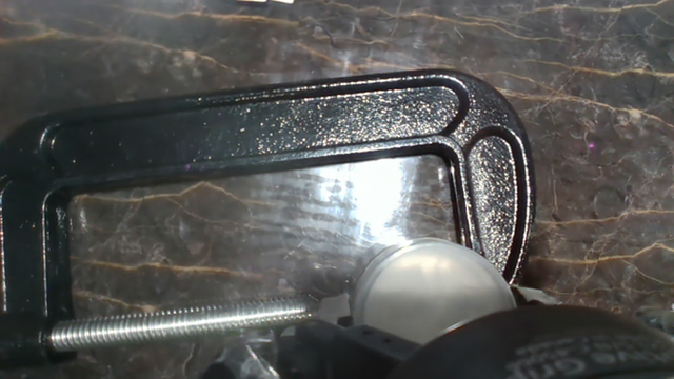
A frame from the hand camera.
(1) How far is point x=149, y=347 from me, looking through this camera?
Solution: Roughly 26.6 centimeters.
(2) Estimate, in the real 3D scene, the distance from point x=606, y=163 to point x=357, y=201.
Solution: Straight line: 14.3 centimeters.
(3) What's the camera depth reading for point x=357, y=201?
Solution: Somewhere near 27.1 centimeters.
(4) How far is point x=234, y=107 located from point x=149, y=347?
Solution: It's about 14.2 centimeters.
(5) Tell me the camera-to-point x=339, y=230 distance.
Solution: I'd estimate 27.0 centimeters.
